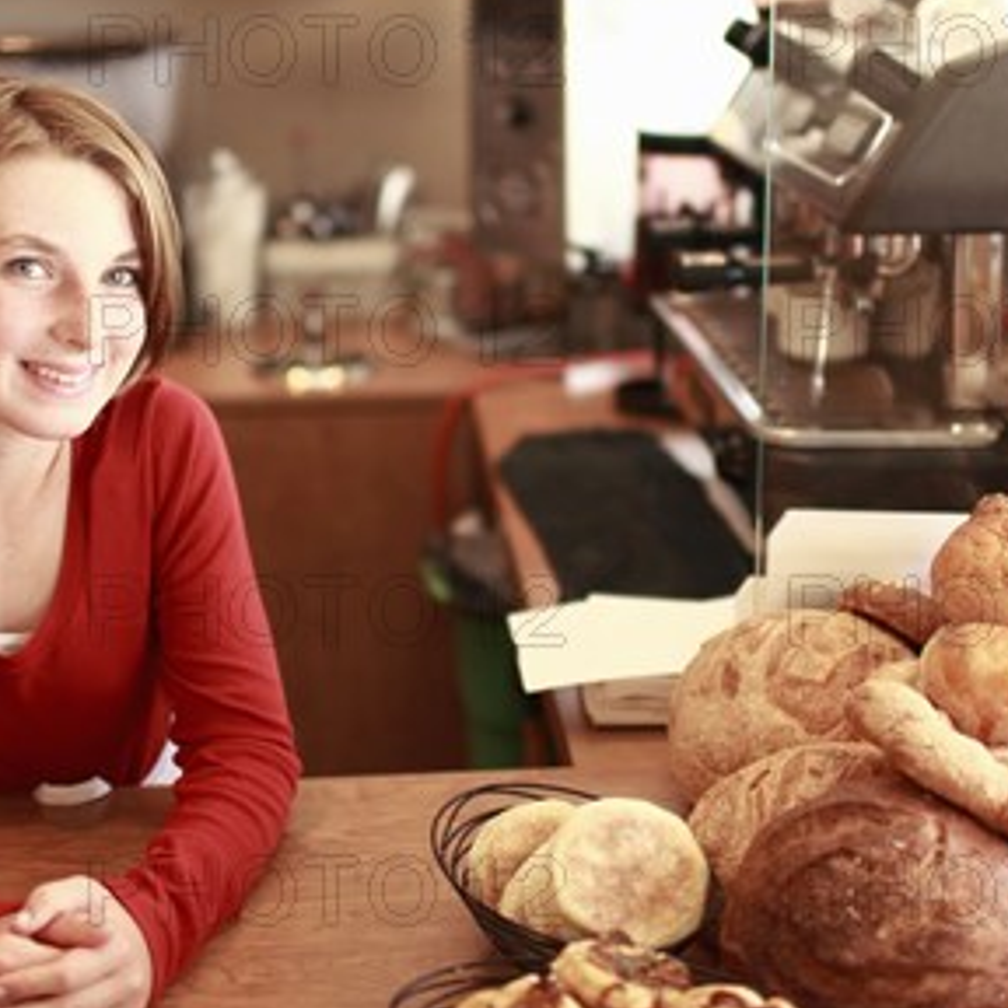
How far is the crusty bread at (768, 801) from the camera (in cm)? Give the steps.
Edge pixels: (708, 861), (874, 746)
Physical size ≈ 11.3 cm
Size in pixels = √((874 - 708)² + (861 - 746)²) = 202 px
Focal length ≈ 1950 px
Depth = focal length · physical size / size in pixels = 1950 · 11.3 / 202 = 109.1 cm
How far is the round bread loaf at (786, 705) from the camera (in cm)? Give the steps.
Edge pixels: (669, 752), (913, 652)
Physical size ≈ 16.6 cm
Size in pixels = √((913 - 669)² + (752 - 652)²) = 264 px
Depth = focal length · physical size / size in pixels = 1950 · 16.6 / 264 = 122.6 cm
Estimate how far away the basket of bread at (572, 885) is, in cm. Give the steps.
Edge pixels: (446, 881), (706, 856)
Physical size ≈ 14.3 cm
Size in pixels = √((706 - 446)² + (881 - 856)²) = 261 px
Depth = focal length · physical size / size in pixels = 1950 · 14.3 / 261 = 106.8 cm
